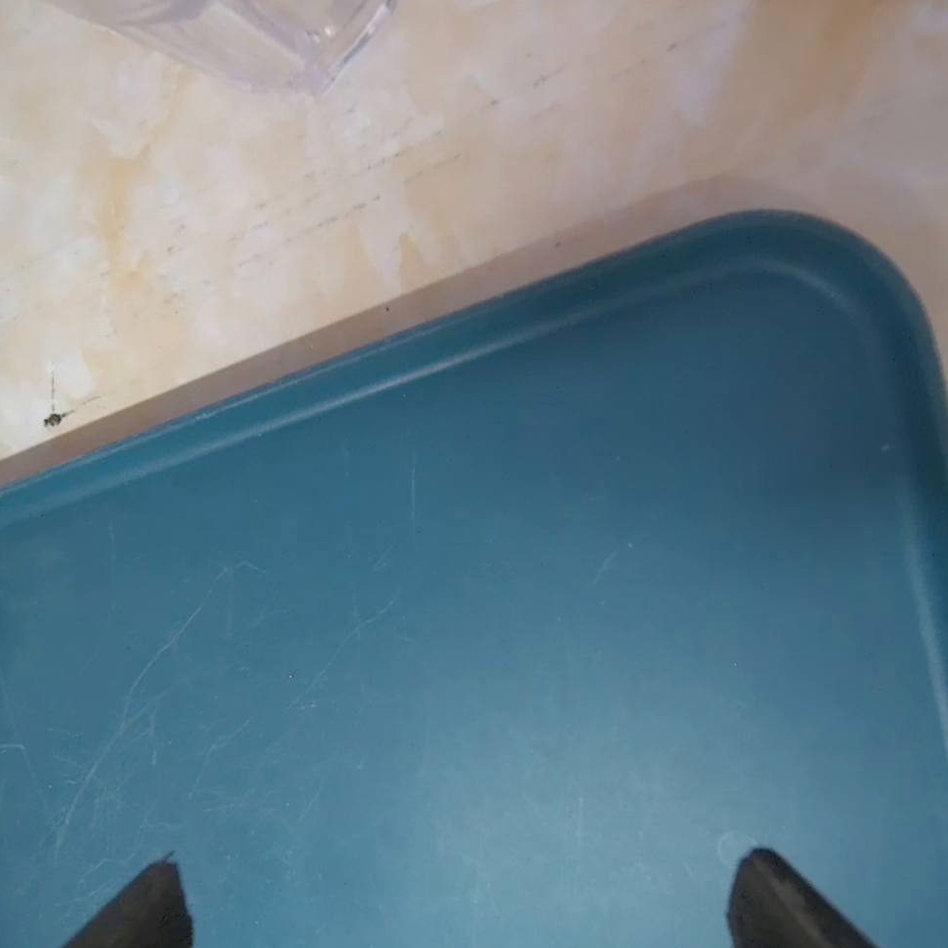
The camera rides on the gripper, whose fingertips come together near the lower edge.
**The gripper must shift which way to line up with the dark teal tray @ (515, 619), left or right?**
From what I can see, right.

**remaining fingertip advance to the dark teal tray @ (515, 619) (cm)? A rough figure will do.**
9 centimeters ahead.

